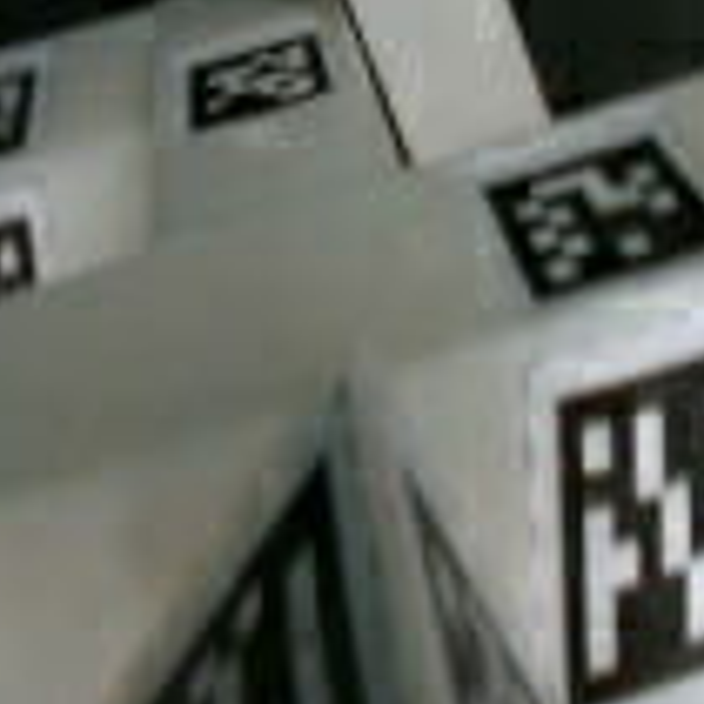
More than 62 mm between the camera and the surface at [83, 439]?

yes

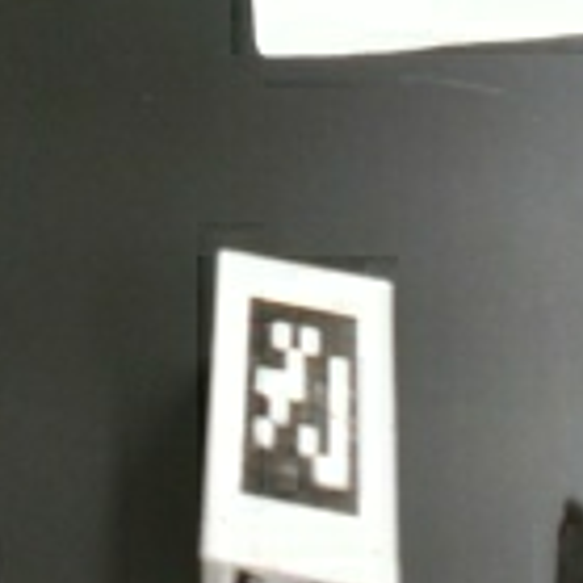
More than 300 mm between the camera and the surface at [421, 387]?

no

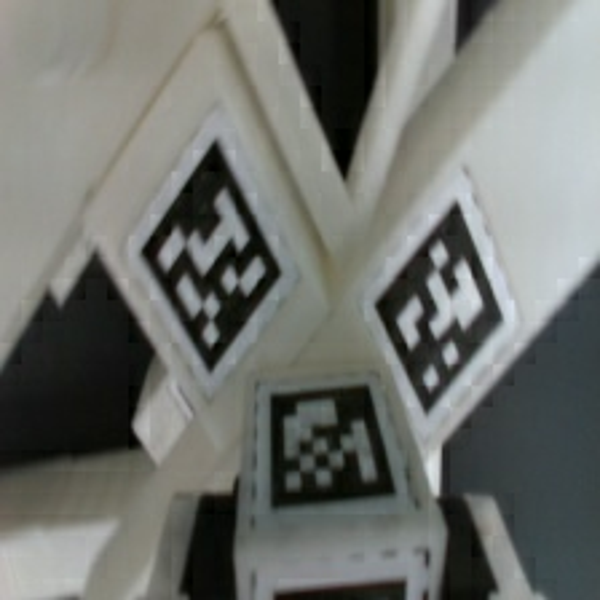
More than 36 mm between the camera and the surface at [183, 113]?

yes

